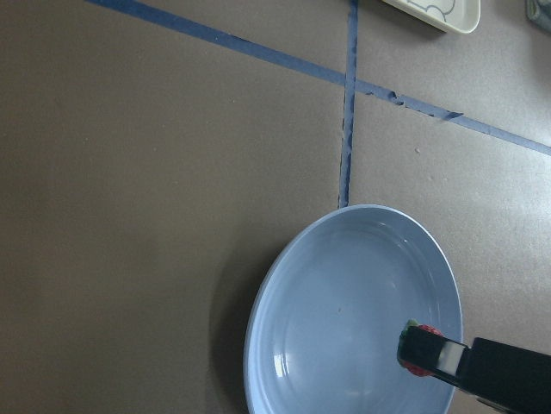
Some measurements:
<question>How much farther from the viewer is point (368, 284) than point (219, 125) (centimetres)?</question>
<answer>5.1 cm.</answer>
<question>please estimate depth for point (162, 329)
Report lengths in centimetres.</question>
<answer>24.0 cm.</answer>
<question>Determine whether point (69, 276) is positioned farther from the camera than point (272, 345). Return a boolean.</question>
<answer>False</answer>
